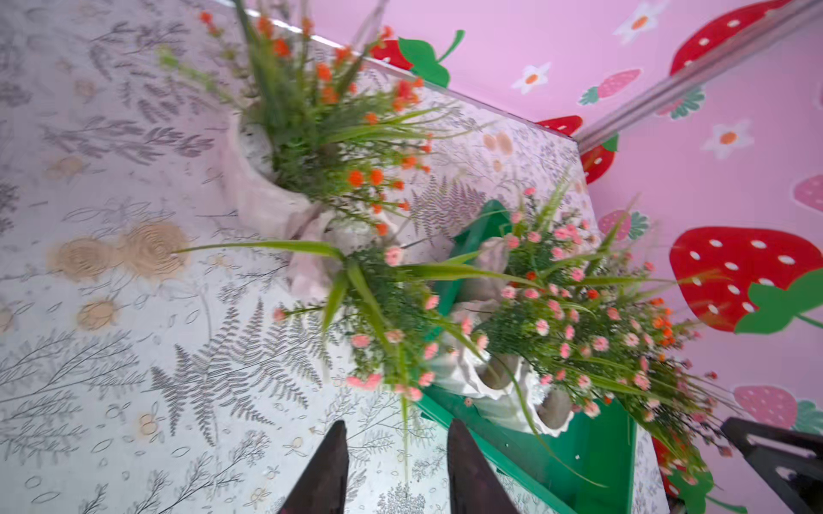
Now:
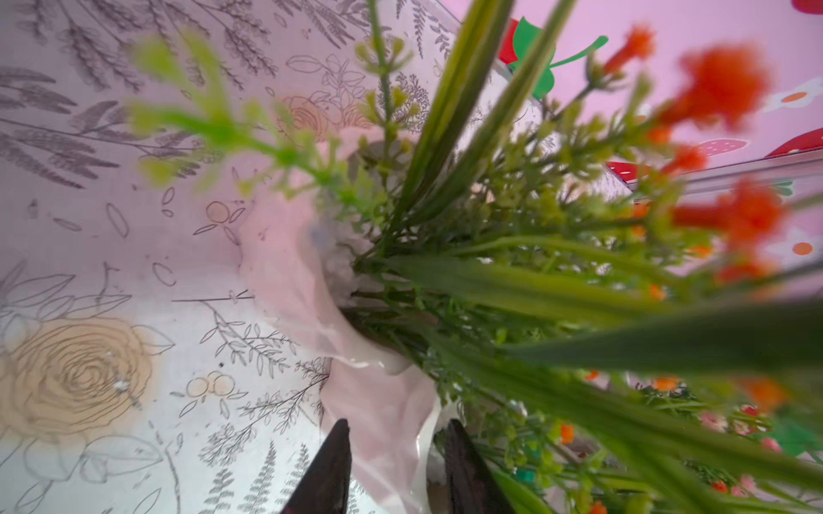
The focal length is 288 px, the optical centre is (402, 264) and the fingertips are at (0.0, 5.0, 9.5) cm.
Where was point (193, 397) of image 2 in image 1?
[210, 265]
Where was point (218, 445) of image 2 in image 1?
[227, 293]
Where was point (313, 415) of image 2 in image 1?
[285, 285]
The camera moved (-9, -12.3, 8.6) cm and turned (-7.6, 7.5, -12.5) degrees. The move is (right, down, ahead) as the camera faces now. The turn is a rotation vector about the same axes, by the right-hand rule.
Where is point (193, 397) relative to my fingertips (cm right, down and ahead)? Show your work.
In image 1: (210, 265)
Lens distortion: small
Corrected for the turn = (210, 265) rotated by (7.6, -7.5, 12.5) degrees = (155, 173)
Parallax in y = 173 - 397 = -224 px
Pixels from centre = 173 - 264 = -91 px
Depth = (focal length * move down - pixels from centre * move ahead) / parallax = (288 * (-12.3) - (-91) * 8.6) / (-224) = (-3542.4 - (-782.6)) / (-224) = -2759.8 / (-224) = 12.3 cm
Right of the camera ≈ -8.9 cm
Down from the camera ≈ 5.3 cm
From the fingertips = (right, down, depth) - fingertips = (-8.9, 5.3, 12.3) - (0.0, 5.0, 9.5) = (-8.9, 0.3, 2.8) cm
Would closing now pinch that exact spot? no
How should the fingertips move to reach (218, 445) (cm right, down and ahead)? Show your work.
In image 1: (227, 293)
Lens distortion: small
Corrected for the turn = (227, 293) rotated by (7.6, -7.5, 12.5) degrees = (172, 209)
Parallax in y = 209 - 445 = -236 px
Pixels from centre = 209 - 264 = -55 px
Depth = (focal length * move down - pixels from centre * move ahead) / parallax = (288 * (-12.3) - (-55) * 8.6) / (-236) = (-3542.4 - (-473)) / (-236) = -3069.4 / (-236) = 13.0 cm
Right of the camera ≈ -8.3 cm
Down from the camera ≈ 7.6 cm
From the fingertips = (right, down, depth) - fingertips = (-8.3, 7.6, 13.0) - (0.0, 5.0, 9.5) = (-8.3, 2.6, 3.5) cm
Would closing now pinch that exact spot? no
